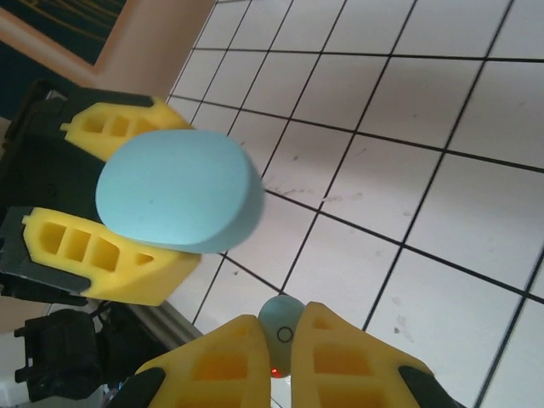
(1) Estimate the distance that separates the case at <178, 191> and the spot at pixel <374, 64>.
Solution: 14.5 inches.
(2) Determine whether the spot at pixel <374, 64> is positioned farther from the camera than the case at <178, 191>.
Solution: Yes.
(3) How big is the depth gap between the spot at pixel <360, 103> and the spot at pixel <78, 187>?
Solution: 8.9 inches.
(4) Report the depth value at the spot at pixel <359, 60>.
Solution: 16.1 inches.
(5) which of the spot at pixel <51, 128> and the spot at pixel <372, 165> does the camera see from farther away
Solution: The spot at pixel <372, 165>.
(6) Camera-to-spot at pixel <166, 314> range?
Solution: 18.2 inches.
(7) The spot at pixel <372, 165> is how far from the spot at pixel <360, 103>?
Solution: 3.3 inches.
